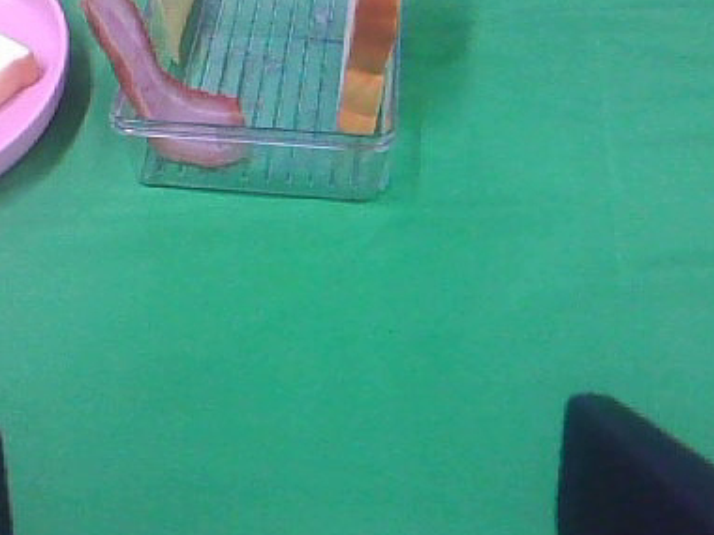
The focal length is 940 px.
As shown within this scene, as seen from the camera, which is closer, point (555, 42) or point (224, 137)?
point (224, 137)

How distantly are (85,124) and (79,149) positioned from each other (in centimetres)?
1.7

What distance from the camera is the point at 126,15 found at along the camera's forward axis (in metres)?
0.429

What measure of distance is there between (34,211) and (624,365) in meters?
0.275

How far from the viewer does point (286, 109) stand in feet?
1.603

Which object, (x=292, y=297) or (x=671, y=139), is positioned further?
(x=671, y=139)

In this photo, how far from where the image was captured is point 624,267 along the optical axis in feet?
1.442

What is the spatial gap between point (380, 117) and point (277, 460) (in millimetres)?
188

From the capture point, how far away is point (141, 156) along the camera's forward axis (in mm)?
457

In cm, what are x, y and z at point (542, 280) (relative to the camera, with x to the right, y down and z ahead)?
(8.2, 0.6, 43.2)

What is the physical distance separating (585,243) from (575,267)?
0.015 metres

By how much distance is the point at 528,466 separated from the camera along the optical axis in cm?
37.8

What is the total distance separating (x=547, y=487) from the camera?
37.4cm

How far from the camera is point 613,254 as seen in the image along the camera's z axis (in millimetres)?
444

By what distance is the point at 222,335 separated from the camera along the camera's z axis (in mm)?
405

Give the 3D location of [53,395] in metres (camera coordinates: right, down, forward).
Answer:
(-0.126, 0.053, 0.383)

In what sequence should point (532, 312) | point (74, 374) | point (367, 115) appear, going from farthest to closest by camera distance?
1. point (367, 115)
2. point (532, 312)
3. point (74, 374)

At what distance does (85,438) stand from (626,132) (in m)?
0.305

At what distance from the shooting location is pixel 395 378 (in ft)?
1.305

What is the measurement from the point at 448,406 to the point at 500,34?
23.8 centimetres

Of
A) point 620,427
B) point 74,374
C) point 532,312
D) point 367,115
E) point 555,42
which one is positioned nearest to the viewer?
point 620,427

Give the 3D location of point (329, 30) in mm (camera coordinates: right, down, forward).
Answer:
(-15, -134, 528)
